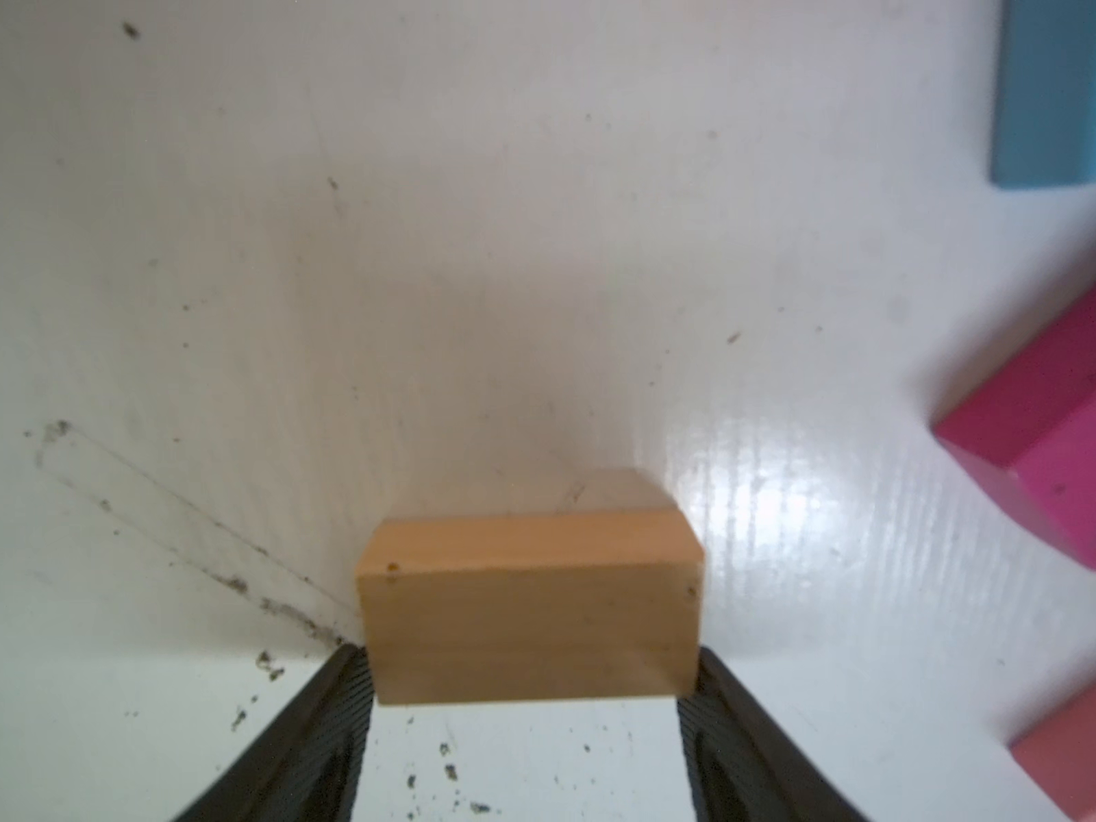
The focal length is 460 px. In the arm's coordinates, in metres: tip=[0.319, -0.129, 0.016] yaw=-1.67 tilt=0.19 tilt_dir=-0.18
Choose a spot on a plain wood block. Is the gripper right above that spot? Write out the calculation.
Plain wood block: at (509, 606)
Spot straight below the gripper: (528, 667)
Offset right in the picture ≈ -0.003 m
Offset up in the picture ≈ 0.023 m
Picture right, in the arm's axes = (cos(yaw), sin(yaw)) = (cos(-1.67), sin(-1.67)) = (-0.099, -0.995)
Picture up, in the arm's axes = (-sin(yaw), cos(yaw)) = (0.995, -0.099)
Move = offset right · picture right + offset up · picture up = -0.003 · (-0.099, -0.995) + 0.023 · (0.995, -0.099) = (0.023, 0.001) m
New position = tip + move = (0.319, -0.129) + (0.023, 0.001) = (0.342, -0.128) m
Length of the move = √(0.023² + 0.001²) = 0.023 m
Lined up (within 0.02 m)? 0.023 ≥ 0.02, so no
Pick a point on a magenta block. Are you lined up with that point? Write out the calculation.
Magenta block: at (1066, 438)
Spot straight below the gripper: (528, 667)
Offset right in the picture ≈ 0.078 m
Offset up in the picture ≈ 0.053 m
Picture right, in the arm's axes = (cos(yaw), sin(yaw)) = (cos(-1.67), sin(-1.67)) = (-0.099, -0.995)
Picture up, in the arm's axes = (-sin(yaw), cos(yaw)) = (0.995, -0.099)
Move = offset right · picture right + offset up · picture up = 0.078 · (-0.099, -0.995) + 0.053 · (0.995, -0.099) = (0.045, -0.083) m
New position = tip + move = (0.319, -0.129) + (0.045, -0.083) = (0.364, -0.212) m
Length of the move = √(0.045² + (-0.083)²) = 0.094 m
Lined up (within 0.02 m)? 0.094 ≥ 0.02, so no
